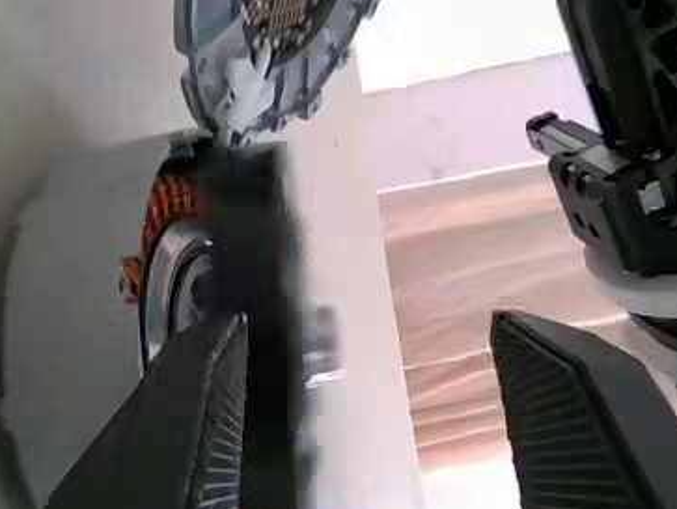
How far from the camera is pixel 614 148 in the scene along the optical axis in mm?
207

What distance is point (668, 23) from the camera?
0.597 feet

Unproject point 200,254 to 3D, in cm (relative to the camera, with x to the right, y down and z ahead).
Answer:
(-2.7, 0.0, 14.3)

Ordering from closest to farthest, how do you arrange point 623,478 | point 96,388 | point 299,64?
point 623,478 < point 96,388 < point 299,64

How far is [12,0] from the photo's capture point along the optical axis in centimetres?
15.6

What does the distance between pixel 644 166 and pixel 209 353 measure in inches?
5.77

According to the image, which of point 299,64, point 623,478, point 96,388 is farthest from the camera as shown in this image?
point 299,64

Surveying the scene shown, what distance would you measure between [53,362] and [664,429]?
9.7 cm

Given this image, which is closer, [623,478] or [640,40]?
[623,478]

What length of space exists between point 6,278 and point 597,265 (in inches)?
6.29

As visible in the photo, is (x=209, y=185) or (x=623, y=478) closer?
(x=623, y=478)

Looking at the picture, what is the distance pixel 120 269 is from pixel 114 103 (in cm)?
8.3

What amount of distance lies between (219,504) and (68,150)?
0.382ft

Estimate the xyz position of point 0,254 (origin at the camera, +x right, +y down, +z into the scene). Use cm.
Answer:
(-6.4, 0.0, 13.5)

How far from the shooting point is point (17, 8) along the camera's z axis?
0.157 metres

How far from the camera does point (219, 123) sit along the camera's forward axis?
0.478 feet

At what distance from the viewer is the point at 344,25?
0.558 ft

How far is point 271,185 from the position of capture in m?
0.147

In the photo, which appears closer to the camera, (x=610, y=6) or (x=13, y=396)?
(x=13, y=396)

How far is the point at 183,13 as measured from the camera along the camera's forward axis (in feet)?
0.418

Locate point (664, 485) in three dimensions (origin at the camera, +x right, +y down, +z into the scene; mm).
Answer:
(28, 20, 66)

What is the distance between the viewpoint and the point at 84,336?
0.407 ft
